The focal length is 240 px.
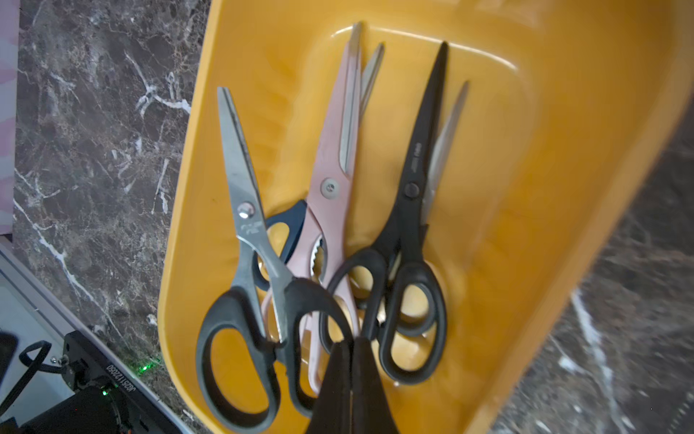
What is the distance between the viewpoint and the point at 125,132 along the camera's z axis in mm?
237

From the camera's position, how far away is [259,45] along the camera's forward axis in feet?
0.408

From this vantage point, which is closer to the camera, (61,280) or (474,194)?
(474,194)

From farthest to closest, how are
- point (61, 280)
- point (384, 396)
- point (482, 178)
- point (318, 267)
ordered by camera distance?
1. point (61, 280)
2. point (318, 267)
3. point (482, 178)
4. point (384, 396)

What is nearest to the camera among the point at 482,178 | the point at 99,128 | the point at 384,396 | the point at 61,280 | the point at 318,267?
the point at 384,396

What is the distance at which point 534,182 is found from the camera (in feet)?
0.381

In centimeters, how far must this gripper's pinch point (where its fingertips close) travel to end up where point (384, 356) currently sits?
5.0

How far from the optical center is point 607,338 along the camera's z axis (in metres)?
0.124

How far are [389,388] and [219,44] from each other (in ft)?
0.664

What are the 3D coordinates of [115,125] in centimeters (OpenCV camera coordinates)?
(-22.7, -8.5, 24.0)

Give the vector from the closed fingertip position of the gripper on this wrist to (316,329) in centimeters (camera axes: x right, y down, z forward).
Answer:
(-1.8, 1.2, 5.1)

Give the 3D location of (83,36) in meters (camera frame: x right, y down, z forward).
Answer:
(-0.261, -0.169, 0.243)

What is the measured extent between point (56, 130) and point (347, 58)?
0.358 m

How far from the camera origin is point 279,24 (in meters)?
0.126

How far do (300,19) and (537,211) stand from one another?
152mm

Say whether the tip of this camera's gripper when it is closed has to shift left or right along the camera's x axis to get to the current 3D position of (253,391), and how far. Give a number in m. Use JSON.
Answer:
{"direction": "left", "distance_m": 0.059}

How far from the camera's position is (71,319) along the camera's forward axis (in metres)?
0.311

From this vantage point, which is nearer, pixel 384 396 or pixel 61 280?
pixel 384 396

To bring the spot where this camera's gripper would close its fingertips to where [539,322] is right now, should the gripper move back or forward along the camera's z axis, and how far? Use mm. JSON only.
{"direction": "back", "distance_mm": 19}

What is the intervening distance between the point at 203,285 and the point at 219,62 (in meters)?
0.121

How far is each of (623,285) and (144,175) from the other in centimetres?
35.8

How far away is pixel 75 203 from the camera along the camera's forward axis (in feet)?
0.916

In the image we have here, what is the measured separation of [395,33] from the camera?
5.51 inches

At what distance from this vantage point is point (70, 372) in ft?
0.939

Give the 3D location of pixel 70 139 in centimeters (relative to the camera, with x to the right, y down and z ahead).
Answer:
(-30.5, -8.0, 26.9)

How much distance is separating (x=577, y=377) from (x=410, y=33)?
198mm

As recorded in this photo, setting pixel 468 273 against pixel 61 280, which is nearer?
pixel 468 273
